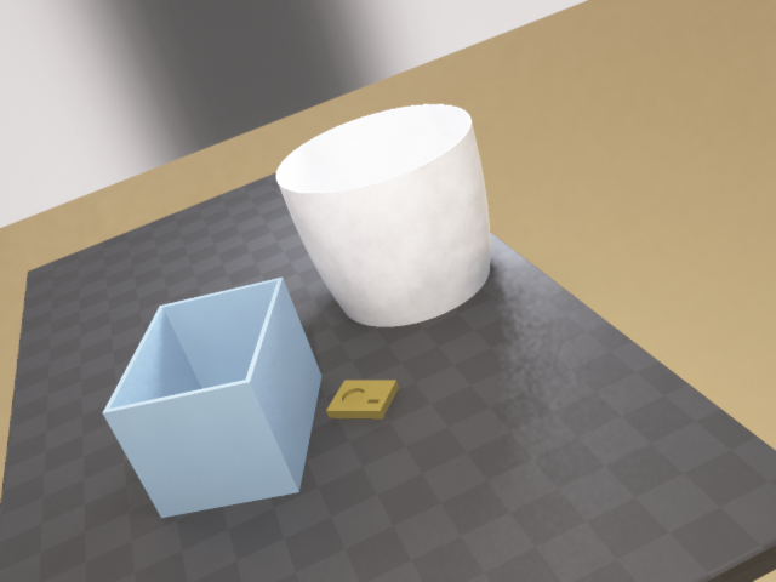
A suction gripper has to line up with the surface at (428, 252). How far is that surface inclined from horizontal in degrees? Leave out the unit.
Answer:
85
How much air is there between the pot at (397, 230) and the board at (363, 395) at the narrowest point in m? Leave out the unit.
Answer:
0.116
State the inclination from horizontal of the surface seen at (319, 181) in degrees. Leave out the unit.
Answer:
88
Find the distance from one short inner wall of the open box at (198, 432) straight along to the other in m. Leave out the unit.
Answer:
0.189
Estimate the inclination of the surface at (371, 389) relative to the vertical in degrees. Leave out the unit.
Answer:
89
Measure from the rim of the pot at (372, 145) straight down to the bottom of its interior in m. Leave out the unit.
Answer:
0.199
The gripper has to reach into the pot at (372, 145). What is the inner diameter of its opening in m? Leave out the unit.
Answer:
0.249
